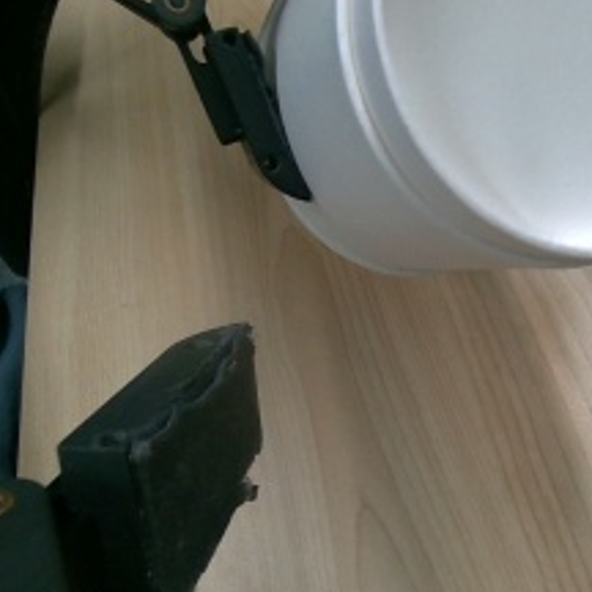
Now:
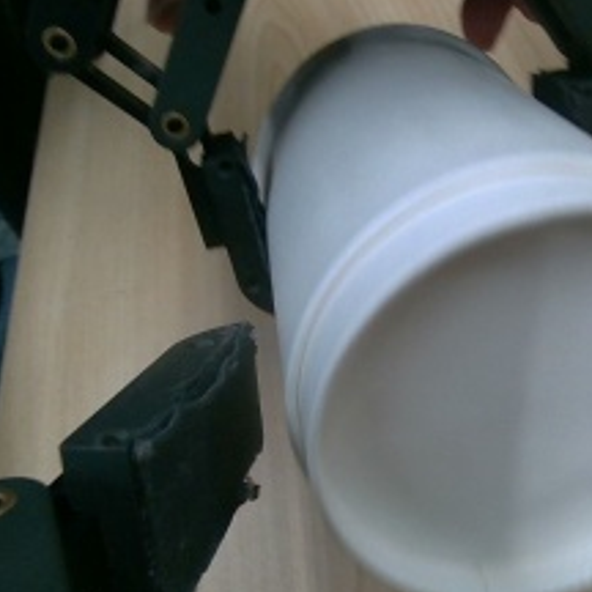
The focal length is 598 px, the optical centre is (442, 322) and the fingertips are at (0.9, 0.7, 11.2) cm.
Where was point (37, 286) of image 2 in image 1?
[46, 306]
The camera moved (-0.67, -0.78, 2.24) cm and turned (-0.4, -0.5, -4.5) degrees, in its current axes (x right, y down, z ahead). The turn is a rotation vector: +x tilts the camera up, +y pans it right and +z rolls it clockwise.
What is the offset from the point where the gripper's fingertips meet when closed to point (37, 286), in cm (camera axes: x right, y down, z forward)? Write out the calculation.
Same point in image 1: (46, 306)
Lens distortion: small
Corrected for the turn = (46, 306) rotated by (0.4, 0.5, 4.5) degrees = (56, 271)
Disparity in x = 56 - 37 = 19 px
Pixels from centre = 56 - 442 = -386 px
Depth = (focal length * move right - pixels from centre * move ahead) / disparity = (598 * (-0.67) - (-386) * 2.24) / 19 = (-400.66 - (-864.64)) / 19 = 463.98 / 19 = 24.4 cm
Right of the camera ≈ -16.7 cm
Down from the camera ≈ -1.5 cm
Offset = (right, down, depth) - fingertips = (-16.7, -1.5, 24.4) - (0.9, 0.7, 11.2) = (-17.6, -2.2, 13.2) cm
Between the fingers? no
